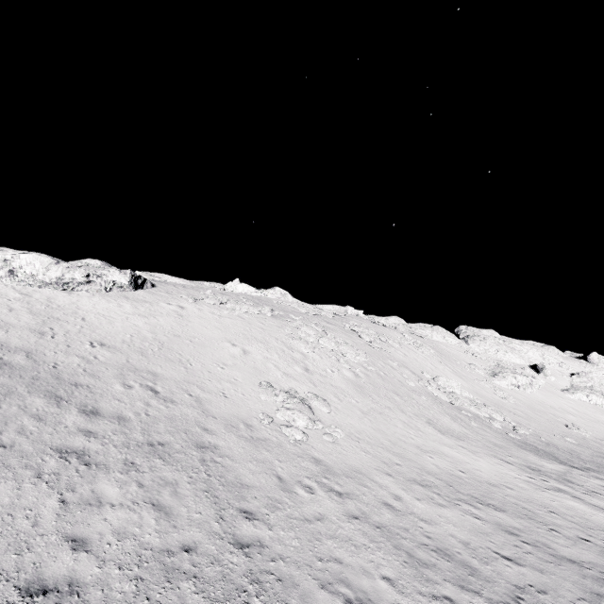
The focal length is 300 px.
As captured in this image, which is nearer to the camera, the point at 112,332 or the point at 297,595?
the point at 297,595

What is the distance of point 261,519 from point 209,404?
21.6 ft

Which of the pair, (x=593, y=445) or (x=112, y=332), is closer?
(x=112, y=332)

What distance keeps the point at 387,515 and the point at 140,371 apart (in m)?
12.7

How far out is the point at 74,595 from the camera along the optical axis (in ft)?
18.1

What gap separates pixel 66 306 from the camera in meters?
20.6

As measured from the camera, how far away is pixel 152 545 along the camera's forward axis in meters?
6.96

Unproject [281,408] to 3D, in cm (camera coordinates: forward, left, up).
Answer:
(1558, 105, -548)

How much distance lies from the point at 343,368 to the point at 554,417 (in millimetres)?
33575

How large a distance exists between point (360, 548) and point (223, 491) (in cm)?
442

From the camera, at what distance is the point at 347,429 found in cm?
1647

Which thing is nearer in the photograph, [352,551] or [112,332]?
[352,551]

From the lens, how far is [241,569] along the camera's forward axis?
7.07 m

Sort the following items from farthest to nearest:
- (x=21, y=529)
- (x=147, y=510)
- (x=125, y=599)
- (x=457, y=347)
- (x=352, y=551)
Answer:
(x=457, y=347) → (x=352, y=551) → (x=147, y=510) → (x=21, y=529) → (x=125, y=599)

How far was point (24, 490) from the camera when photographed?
23.6ft

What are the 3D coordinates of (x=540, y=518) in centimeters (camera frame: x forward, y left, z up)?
(1351, -1066, -969)

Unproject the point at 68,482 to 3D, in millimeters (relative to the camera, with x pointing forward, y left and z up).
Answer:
(7844, 6067, -4694)

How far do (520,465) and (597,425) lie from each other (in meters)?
34.2

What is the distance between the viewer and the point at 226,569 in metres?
6.96

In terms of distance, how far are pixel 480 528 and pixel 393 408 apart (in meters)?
9.81

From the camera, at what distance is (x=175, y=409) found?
13.0 metres

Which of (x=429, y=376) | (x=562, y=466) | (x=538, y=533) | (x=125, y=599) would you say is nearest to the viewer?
(x=125, y=599)

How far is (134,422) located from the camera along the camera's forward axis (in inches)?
443
